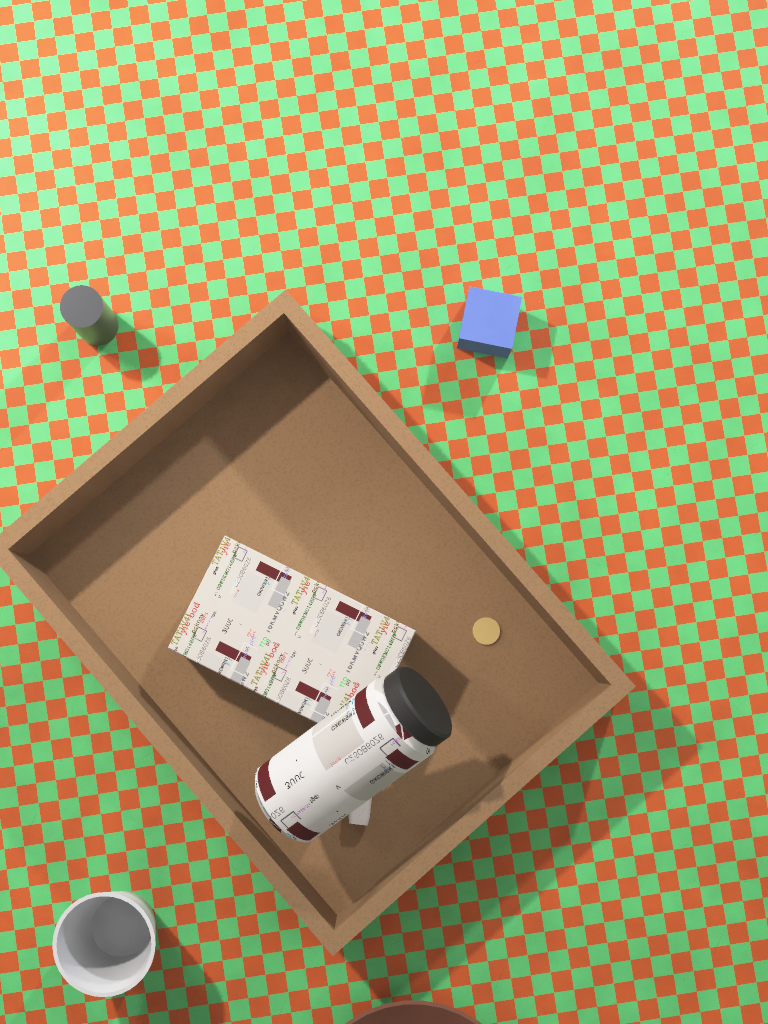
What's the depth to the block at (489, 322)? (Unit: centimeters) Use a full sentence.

The camera is separated from the block at (489, 322) by 125 cm.

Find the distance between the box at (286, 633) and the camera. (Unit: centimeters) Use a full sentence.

The scene depth at the box at (286, 633) is 121 cm.

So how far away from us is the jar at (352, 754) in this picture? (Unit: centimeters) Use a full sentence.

The distance between the camera and the jar at (352, 754) comes out to 113 cm.

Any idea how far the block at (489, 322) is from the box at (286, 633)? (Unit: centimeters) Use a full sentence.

A straight line from the block at (489, 322) to the box at (286, 633) would be 29 cm long.

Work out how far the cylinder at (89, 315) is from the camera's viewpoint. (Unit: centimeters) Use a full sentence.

As far as I can tell, the cylinder at (89, 315) is 122 cm from the camera.

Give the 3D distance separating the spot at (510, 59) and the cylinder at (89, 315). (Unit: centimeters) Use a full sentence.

The spot at (510, 59) and the cylinder at (89, 315) are 41 cm apart.

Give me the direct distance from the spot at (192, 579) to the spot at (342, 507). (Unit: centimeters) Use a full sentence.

As the crow flies, the spot at (192, 579) to the spot at (342, 507) is 13 cm.

